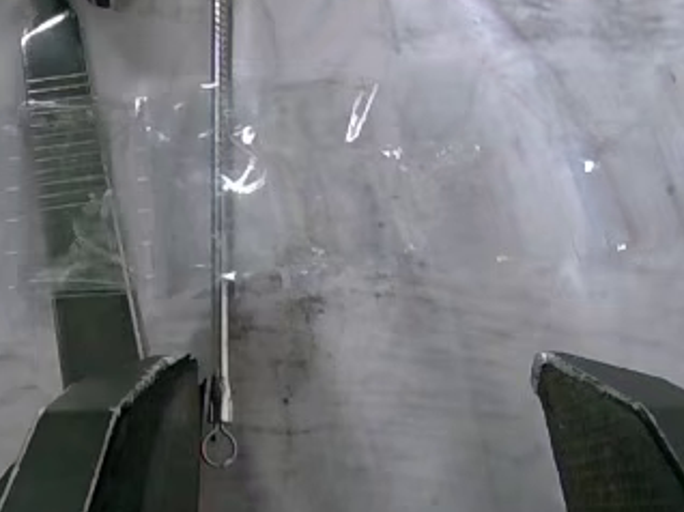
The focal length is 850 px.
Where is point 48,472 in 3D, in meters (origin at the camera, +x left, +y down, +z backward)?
(0.022, 0.017, -0.061)

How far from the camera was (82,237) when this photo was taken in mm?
109

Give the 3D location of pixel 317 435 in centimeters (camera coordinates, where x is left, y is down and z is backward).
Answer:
(0.3, 2.2, -10.1)

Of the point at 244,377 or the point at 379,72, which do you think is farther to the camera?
the point at 379,72

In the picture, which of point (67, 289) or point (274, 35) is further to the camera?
point (274, 35)

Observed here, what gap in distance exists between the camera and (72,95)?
0.386 ft

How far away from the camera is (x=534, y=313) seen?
113mm

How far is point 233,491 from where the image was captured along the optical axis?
9.8cm

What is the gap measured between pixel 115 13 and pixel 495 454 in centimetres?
8.4

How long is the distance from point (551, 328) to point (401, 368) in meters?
0.021

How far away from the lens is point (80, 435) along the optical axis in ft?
0.213

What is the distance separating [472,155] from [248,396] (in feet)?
0.156

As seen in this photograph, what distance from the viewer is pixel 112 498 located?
6.2 cm

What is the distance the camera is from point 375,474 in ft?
0.328

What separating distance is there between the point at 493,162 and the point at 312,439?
0.158 feet

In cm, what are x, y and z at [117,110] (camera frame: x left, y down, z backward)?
(3.2, -2.0, -11.8)

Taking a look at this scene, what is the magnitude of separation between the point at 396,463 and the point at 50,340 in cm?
4.5

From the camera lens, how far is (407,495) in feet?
0.326

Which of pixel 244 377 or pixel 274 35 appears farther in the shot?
pixel 274 35

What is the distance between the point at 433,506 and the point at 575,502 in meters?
0.018

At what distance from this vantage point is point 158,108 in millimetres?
119
